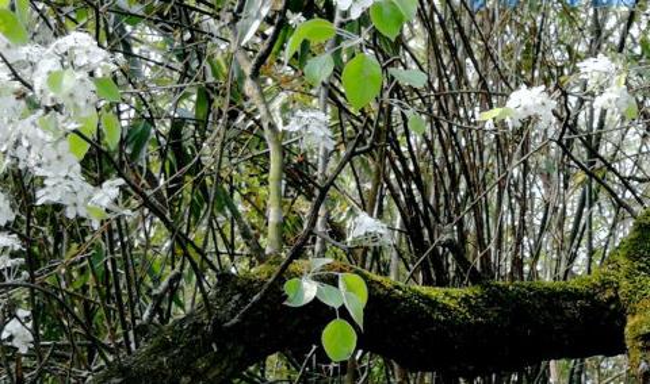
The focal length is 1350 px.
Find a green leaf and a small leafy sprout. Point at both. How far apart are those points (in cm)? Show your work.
Green leaf: pixel (362, 80), depth ≈ 150.5 cm
Small leafy sprout: pixel (333, 299), depth ≈ 157.8 cm
Gap across the image ≈ 25.2 cm
Depth gap = 157.8 − 150.5 = 7.3 cm
Total distance = √(gap across the image² + depth gap²) = √(25.2² + 7.3²) = 26.2 cm
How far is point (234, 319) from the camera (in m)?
1.908
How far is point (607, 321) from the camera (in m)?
2.164
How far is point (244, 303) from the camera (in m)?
1.943
